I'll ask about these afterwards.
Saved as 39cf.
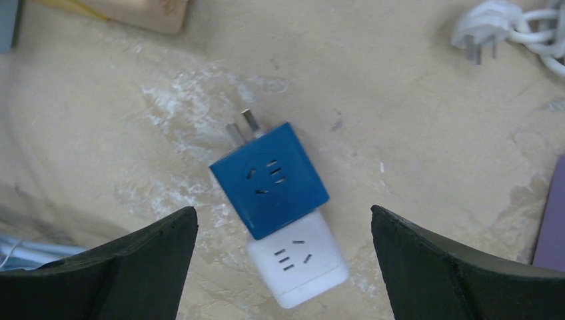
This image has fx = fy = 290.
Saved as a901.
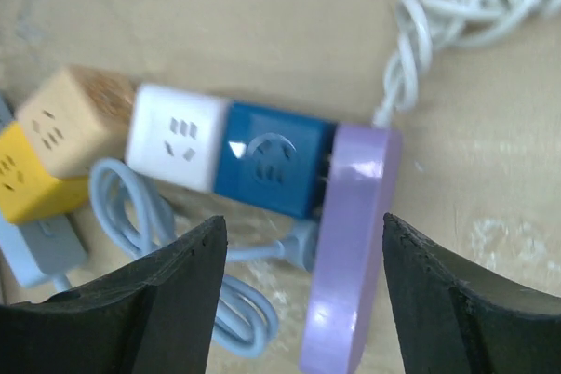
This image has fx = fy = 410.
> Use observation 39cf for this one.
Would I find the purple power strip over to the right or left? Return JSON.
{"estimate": "right"}
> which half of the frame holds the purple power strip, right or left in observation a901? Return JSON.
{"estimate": "right"}
